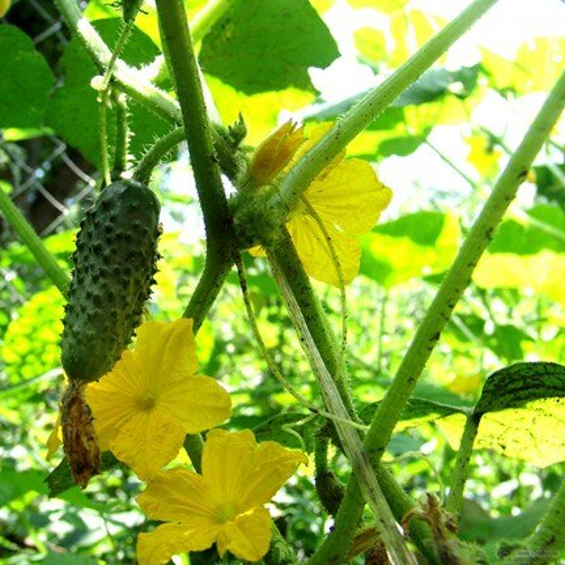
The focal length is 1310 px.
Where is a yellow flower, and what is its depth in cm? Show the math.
Pixel: (334, 212)
Opposite edges: (330, 124), (332, 284)
Apparent size = sqrt((332 - 330)^2 + (284 - 124)^2) = 160 px
Physical size ≈ 6.0 cm
Depth = focal length * physical size / apparent size = 1310 * 6.0 / 160 = 49.1 cm
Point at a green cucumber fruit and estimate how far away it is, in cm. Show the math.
Pixel: (110, 277)
Opposite edges: (84, 382), (134, 183)
Apparent size = sqrt((134 - 84)^2 + (382 - 183)^2) = 205 px
Physical size ≈ 7.0 cm
Depth = focal length * physical size / apparent size = 1310 * 7.0 / 205 = 44.7 cm
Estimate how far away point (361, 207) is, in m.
0.495
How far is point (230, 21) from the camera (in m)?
0.627
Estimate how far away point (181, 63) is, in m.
0.442
